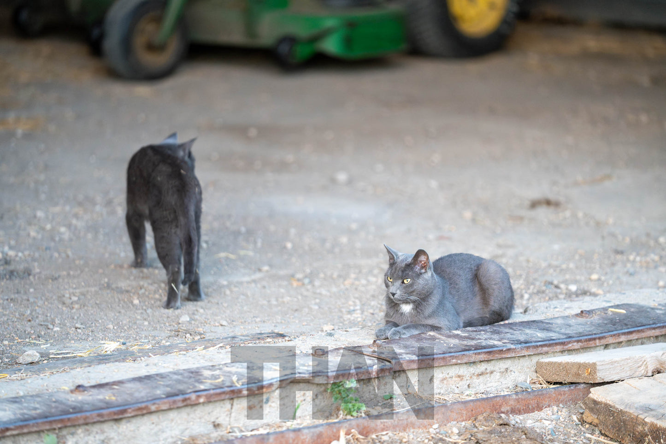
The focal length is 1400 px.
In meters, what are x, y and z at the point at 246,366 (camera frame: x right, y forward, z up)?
(-0.38, 6.12, -0.63)

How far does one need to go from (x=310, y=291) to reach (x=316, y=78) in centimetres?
1070

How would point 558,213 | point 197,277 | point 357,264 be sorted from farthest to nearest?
point 558,213
point 357,264
point 197,277

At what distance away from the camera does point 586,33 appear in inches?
1008

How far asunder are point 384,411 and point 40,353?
6.21ft

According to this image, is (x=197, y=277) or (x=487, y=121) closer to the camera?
(x=197, y=277)

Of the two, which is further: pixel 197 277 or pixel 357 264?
pixel 357 264

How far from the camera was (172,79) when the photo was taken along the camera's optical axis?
757 inches

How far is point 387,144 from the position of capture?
15.9 meters

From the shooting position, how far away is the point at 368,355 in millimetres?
6402

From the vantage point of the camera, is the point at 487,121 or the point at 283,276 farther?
the point at 487,121

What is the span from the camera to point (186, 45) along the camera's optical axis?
1972cm

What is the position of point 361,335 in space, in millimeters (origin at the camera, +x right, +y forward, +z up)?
(148, 7383, -599)

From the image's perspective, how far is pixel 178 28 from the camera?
19.3m

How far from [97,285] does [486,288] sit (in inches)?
108

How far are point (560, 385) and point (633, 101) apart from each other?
39.5 ft

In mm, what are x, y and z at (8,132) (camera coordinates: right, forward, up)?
(-3535, 15297, 974)

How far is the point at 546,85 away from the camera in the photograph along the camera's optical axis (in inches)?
776

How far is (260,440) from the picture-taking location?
18.4ft

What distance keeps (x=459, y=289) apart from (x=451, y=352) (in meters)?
1.39

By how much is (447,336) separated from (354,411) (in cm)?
97

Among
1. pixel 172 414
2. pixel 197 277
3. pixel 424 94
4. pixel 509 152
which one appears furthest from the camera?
pixel 424 94

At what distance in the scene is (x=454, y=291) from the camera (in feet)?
25.8
